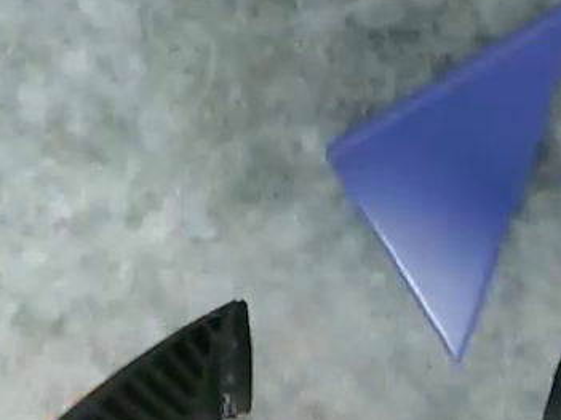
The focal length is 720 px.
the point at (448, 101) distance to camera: 12.5 centimetres.
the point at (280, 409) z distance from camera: 15.8 centimetres.
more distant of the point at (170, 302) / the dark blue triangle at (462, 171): The point at (170, 302).
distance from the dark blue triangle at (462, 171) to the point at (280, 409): 6.7 centimetres.
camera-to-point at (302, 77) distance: 13.8 centimetres.
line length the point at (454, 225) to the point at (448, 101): 2.3 centimetres.
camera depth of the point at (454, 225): 13.0 centimetres.
